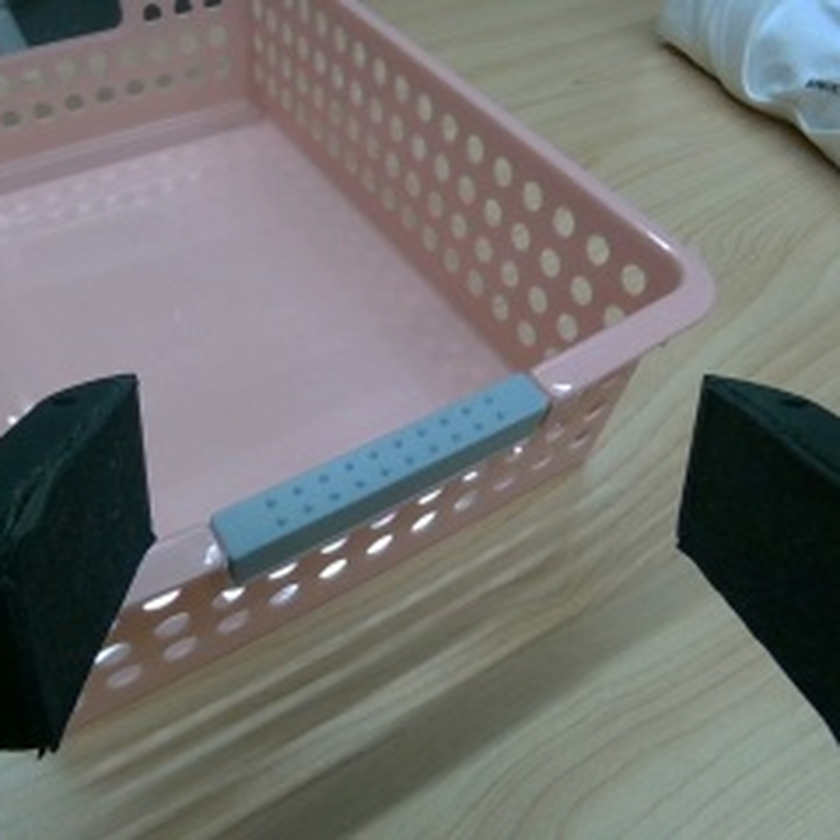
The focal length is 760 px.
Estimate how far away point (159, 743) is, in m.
0.200
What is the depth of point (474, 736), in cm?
20.4
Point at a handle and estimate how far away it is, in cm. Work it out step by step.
Location: (376, 474)
Endpoints: (368, 442), (397, 501)
Size in pixels = sqrt((397 - 368)**2 + (501 - 442)**2) = 66 px
True size ~ 1.4 cm
Depth = focal length * true size / size in pixels = 760 * 1.4 / 66 = 16.1 cm
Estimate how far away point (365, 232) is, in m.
0.332
